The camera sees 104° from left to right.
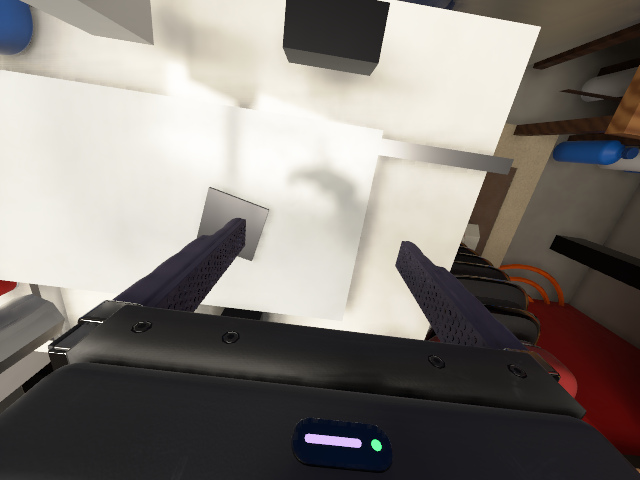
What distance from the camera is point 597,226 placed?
4.192ft

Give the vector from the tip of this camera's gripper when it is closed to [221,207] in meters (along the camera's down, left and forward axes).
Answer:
(-0.049, 0.144, 0.149)

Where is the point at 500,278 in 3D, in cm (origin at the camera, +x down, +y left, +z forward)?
(12.3, -57.7, 79.2)

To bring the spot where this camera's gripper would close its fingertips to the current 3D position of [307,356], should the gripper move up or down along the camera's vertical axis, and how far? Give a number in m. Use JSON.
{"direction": "down", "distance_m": 0.028}

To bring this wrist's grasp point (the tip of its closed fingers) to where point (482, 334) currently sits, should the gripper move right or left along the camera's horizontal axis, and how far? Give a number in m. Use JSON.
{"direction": "right", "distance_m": 0.066}

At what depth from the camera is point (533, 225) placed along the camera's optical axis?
127.8cm

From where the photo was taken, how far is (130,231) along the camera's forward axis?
0.38m

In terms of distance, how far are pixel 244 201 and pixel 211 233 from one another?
7.3 centimetres

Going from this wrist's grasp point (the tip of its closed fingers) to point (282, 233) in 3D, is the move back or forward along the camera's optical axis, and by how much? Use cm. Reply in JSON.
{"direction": "forward", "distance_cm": 16.9}

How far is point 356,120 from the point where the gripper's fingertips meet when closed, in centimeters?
23.5

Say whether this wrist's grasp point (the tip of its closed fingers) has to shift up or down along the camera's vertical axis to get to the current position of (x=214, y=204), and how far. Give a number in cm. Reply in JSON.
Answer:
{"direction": "up", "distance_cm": 5.4}

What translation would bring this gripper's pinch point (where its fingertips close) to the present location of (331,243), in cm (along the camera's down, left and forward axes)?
(0.3, -1.5, 17.4)

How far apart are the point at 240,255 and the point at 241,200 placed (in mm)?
87

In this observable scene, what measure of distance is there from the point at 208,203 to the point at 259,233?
8.3 centimetres

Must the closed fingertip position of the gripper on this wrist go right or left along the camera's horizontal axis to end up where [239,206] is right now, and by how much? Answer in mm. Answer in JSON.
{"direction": "left", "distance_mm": 118}

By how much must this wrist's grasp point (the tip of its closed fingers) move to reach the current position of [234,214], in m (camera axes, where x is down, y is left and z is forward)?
(-0.040, 0.127, 0.152)

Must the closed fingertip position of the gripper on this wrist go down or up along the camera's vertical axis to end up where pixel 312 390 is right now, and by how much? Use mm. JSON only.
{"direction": "down", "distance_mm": 32}

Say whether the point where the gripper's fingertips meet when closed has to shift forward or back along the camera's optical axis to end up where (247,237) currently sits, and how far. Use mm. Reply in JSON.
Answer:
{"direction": "forward", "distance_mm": 165}

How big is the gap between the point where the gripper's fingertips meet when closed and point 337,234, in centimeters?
17.1

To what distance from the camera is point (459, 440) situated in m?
0.05
